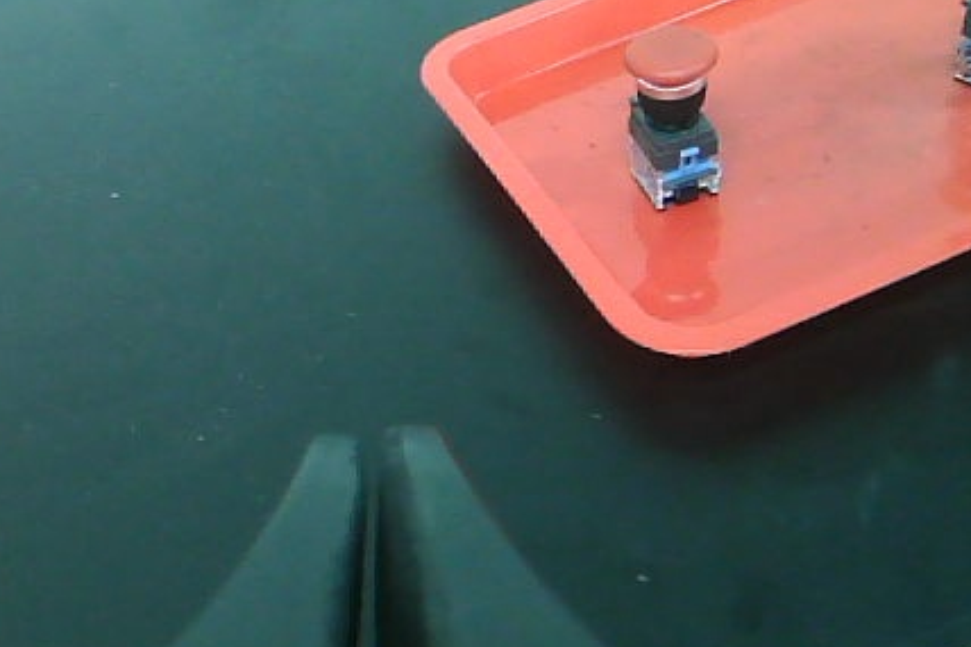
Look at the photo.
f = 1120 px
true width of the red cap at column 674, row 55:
0.037 m
